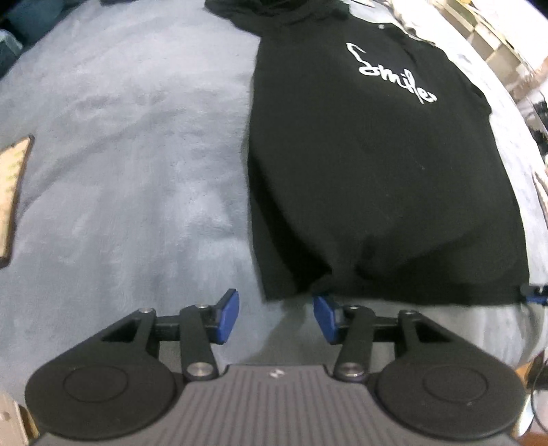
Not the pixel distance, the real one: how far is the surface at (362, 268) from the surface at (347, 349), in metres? 0.12 m.
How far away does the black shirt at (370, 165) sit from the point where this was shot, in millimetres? 219 mm.
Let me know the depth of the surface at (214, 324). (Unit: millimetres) 92 mm.
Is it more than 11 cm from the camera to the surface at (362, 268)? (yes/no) Yes.
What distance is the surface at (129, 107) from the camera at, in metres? 0.20 m.
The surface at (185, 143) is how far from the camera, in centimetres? 20 cm.
